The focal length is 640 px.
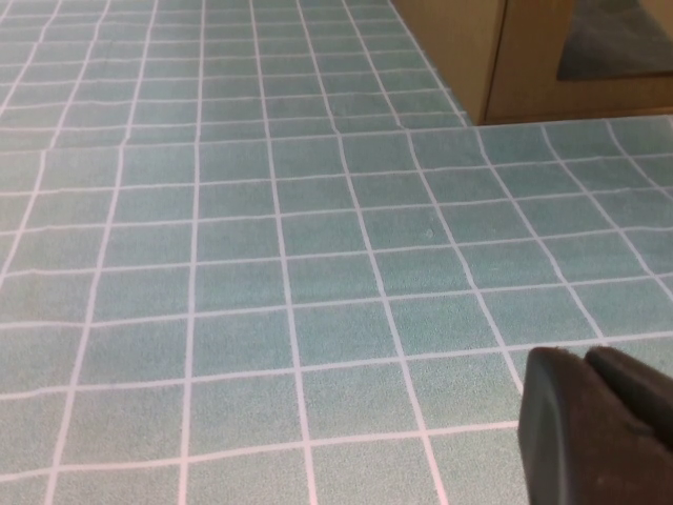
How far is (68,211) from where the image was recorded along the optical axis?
0.373 meters

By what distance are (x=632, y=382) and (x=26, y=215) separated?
35.5 centimetres

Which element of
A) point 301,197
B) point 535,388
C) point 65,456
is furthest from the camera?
point 301,197

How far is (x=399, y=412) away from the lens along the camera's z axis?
10.37 inches

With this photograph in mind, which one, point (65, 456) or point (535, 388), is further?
point (65, 456)

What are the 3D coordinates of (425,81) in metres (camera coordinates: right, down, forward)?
(0.068, -0.140, 0.505)

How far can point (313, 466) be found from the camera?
9.65 inches

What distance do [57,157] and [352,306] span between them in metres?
0.237

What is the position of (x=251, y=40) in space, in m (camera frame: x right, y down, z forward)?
(-0.077, -0.195, 0.573)

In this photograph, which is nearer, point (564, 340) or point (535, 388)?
point (535, 388)

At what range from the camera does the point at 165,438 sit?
0.255 metres

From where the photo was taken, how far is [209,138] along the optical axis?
43.9 centimetres

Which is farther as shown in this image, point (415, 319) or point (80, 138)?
point (80, 138)

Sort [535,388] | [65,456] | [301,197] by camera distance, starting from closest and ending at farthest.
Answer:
[535,388] < [65,456] < [301,197]

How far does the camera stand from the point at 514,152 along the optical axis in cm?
42.2

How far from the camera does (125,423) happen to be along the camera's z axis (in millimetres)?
261

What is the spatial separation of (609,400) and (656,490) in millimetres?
24

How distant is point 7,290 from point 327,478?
7.54 inches

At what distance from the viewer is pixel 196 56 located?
1.794 feet

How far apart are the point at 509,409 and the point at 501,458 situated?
0.078ft

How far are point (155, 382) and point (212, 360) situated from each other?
2.6 cm

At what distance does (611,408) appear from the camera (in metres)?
0.092

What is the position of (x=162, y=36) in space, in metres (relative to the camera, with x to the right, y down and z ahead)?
(-0.159, -0.201, 0.581)
